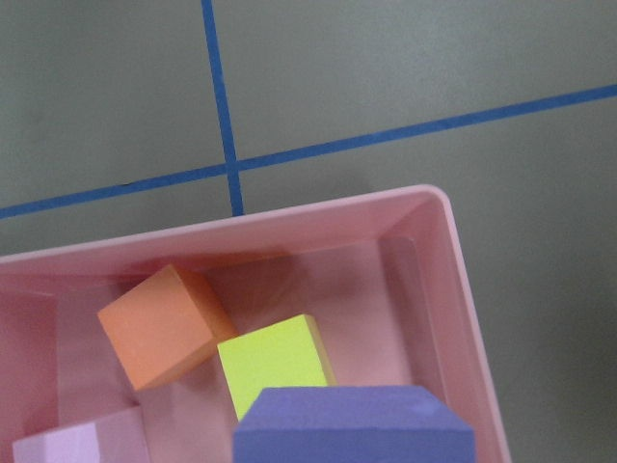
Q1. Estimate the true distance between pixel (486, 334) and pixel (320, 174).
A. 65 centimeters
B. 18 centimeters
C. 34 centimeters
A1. B. 18 centimeters

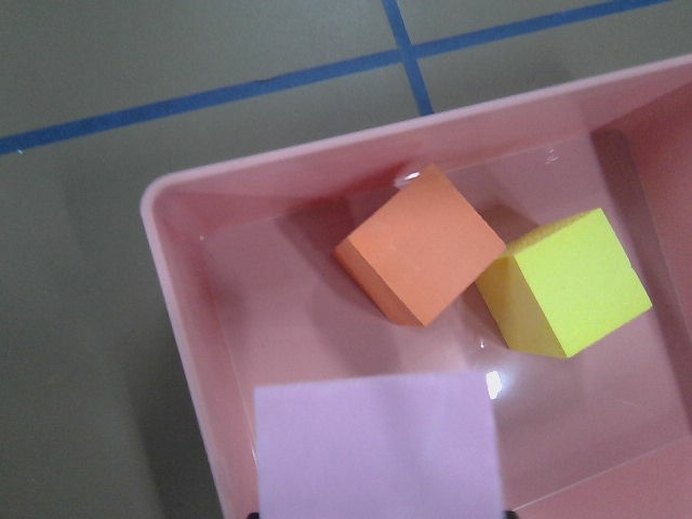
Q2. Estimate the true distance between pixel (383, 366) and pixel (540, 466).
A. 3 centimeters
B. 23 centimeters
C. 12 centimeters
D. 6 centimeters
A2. C. 12 centimeters

